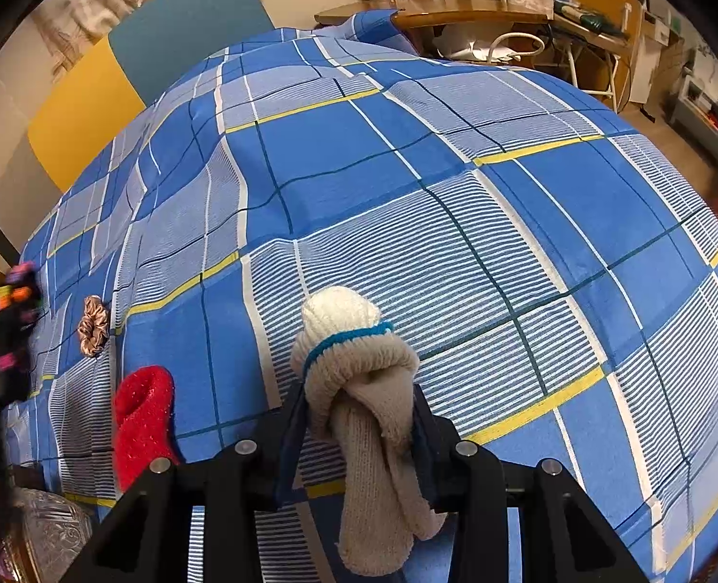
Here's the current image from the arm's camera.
> What is the distance between the camera and pixel (302, 534)? A rough figure will do.
roughly 4 inches
> Can you tell how far the plaid bed at (404, 171) is from the camera? A rough figure will do.
roughly 8 inches
> How far back from the lens is the rolled beige sock at (356, 362)? A rough figure will do.
roughly 4 inches
> Along the viewing direction, how far away is pixel (315, 420)? A rough figure will do.
roughly 4 inches
> Tell me the distance from the viewpoint to pixel (209, 307). A rough figure will do.
roughly 7 inches
